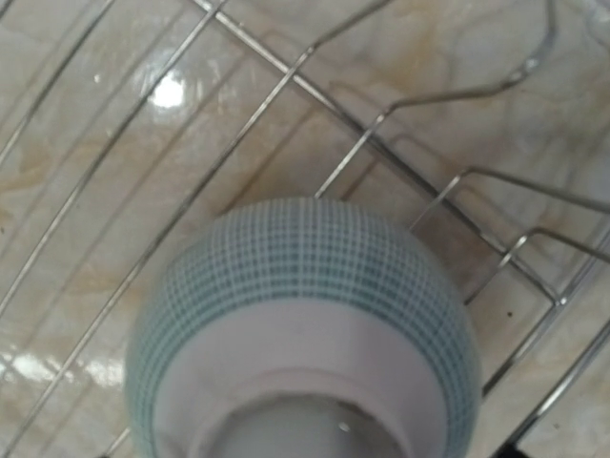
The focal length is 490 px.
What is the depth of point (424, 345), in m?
0.109
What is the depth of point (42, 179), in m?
0.171
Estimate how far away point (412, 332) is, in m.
0.109
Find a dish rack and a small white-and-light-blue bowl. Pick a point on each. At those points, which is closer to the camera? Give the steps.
Dish rack: pixel (367, 135), depth ~ 17.1 cm
Small white-and-light-blue bowl: pixel (306, 333), depth ~ 10.2 cm
Depths: 10.2 < 17.1
Closer: small white-and-light-blue bowl
